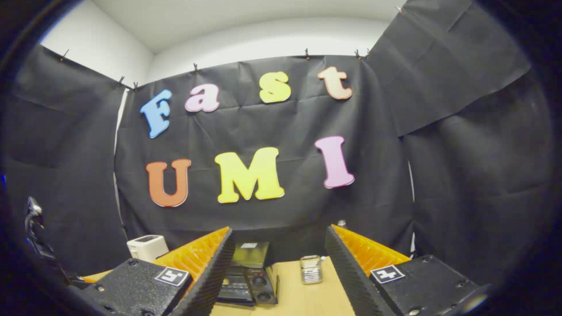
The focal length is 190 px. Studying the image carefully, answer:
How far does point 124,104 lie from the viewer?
3.141ft

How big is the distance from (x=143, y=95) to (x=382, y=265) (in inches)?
61.69

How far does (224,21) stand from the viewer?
1646 millimetres

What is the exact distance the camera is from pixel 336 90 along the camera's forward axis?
1101 millimetres

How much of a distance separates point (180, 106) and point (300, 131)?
803mm

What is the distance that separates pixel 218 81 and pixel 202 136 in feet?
1.53

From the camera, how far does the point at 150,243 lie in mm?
624

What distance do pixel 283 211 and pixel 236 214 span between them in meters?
0.24

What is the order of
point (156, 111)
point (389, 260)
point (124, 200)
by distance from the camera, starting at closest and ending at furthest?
point (389, 260) → point (124, 200) → point (156, 111)

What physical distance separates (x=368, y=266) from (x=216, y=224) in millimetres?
943

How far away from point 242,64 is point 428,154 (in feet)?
4.40

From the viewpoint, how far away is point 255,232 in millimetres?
874

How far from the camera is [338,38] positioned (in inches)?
61.32

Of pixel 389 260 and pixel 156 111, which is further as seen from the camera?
pixel 156 111

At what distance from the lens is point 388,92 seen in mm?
1013

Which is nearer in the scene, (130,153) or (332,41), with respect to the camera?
(130,153)

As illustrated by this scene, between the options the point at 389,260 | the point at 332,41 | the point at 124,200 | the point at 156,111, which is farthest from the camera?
the point at 332,41

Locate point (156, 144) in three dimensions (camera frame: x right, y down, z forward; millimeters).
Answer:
(-780, -96, 971)

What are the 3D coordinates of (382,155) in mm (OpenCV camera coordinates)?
(587, -16, 959)

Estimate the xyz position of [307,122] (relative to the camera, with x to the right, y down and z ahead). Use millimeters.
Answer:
(155, -230, 1036)

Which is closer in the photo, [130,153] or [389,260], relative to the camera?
[389,260]

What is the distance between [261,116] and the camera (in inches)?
41.38

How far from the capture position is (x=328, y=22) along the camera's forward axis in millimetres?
1671
